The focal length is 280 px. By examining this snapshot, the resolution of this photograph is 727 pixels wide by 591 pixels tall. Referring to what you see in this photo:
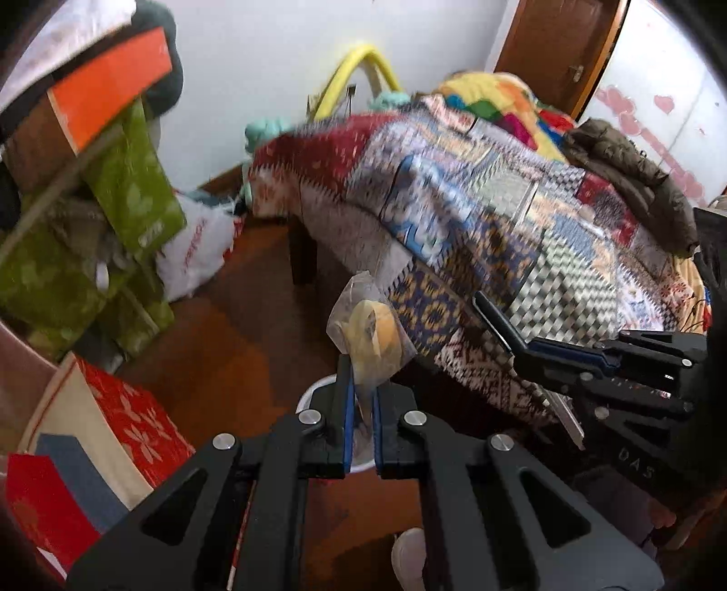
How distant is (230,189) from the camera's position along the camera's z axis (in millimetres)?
975

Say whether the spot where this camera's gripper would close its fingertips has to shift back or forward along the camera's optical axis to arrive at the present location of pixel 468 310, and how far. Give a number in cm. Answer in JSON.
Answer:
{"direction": "forward", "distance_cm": 26.1}

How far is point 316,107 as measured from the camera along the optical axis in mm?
1022

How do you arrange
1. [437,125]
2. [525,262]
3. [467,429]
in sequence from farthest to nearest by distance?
1. [467,429]
2. [437,125]
3. [525,262]

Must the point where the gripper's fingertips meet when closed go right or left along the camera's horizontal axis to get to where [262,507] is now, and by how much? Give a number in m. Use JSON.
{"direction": "left", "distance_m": 0.022}

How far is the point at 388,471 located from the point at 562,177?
2.597 ft

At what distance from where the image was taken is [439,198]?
1.127ft

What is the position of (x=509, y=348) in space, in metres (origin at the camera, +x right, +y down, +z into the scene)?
(0.085, 0.033, 0.147)

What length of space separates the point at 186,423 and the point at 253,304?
0.39 m

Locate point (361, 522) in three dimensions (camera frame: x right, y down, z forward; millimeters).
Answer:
(-6, 541, 494)

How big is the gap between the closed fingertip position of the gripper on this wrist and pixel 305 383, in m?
0.58

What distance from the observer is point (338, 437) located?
0.241 feet

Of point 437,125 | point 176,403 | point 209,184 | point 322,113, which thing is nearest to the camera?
point 437,125

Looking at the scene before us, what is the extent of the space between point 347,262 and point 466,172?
248mm

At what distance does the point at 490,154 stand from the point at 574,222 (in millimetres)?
221

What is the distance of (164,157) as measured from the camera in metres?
0.67

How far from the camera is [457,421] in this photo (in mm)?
661

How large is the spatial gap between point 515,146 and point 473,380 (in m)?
0.65

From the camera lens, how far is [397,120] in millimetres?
404

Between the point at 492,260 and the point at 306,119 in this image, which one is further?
the point at 306,119

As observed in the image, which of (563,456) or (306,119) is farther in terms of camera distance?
(306,119)

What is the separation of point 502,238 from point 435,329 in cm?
16.5

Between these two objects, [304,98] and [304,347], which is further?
[304,98]

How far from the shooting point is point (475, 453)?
0.06 m

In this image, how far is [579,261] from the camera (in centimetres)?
37.0

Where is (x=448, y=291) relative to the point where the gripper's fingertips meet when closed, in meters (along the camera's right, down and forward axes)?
(0.122, -0.037, 0.261)

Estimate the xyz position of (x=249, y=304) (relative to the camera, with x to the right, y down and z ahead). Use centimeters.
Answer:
(-32.6, 3.2, 75.0)
